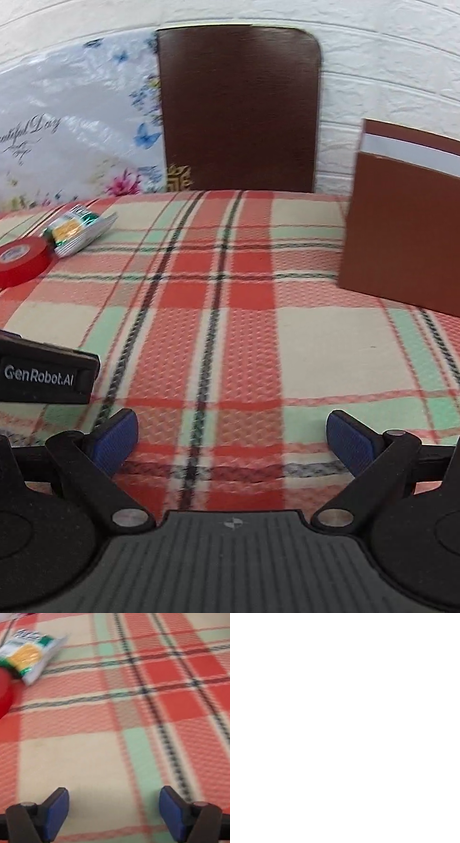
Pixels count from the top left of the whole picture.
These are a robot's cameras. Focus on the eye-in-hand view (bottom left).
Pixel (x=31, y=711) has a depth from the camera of 222 mm.
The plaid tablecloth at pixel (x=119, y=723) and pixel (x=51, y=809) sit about 112 mm from each other.
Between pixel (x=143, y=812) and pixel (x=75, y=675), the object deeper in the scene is pixel (x=75, y=675).
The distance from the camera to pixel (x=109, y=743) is 195 mm.
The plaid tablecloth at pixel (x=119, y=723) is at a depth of 209 mm.
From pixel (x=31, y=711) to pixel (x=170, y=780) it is 132 mm.
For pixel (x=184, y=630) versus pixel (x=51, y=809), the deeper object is pixel (x=184, y=630).
